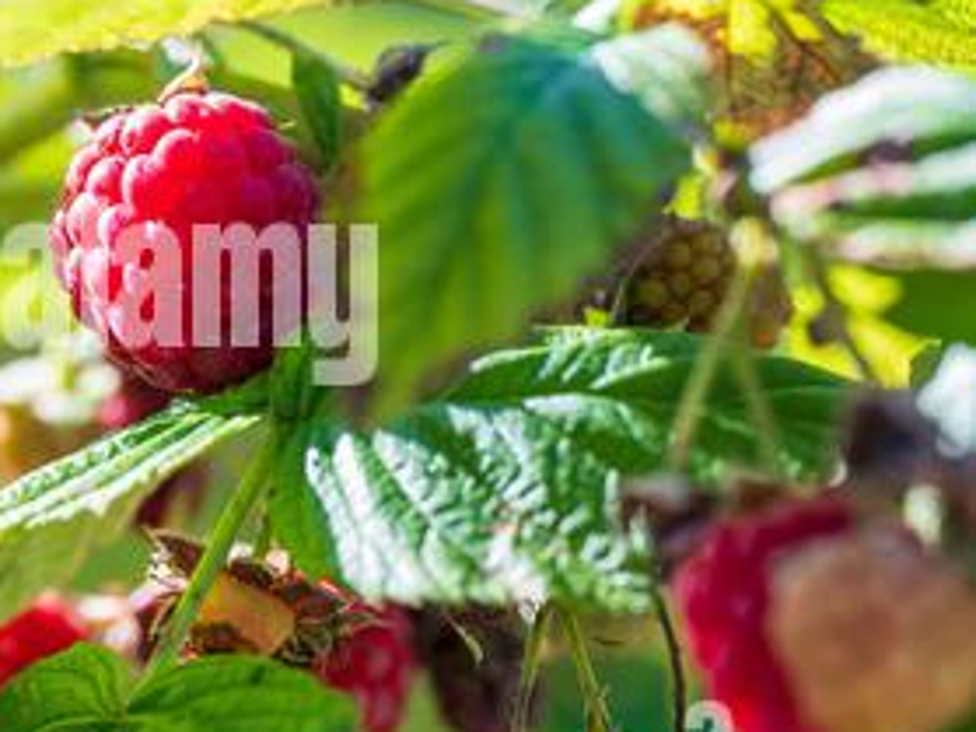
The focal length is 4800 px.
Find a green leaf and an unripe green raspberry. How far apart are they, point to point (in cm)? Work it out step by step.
Green leaf: pixel (75, 26), depth ≈ 34.4 cm
Unripe green raspberry: pixel (697, 285), depth ≈ 35.2 cm
Offset in the image plane ≈ 4.9 cm
Depth offset = 35.2 - 34.4 = 0.8 cm
Total distance = sqrt(offset in the image plane^2 + depth offset^2) = sqrt(4.9^2 + 0.8^2) = 5.0 cm
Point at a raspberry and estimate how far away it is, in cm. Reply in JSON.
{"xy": [159, 229], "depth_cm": 35.4}
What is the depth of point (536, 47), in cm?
32.1
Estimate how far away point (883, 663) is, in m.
0.290
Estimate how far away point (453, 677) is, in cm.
42.0
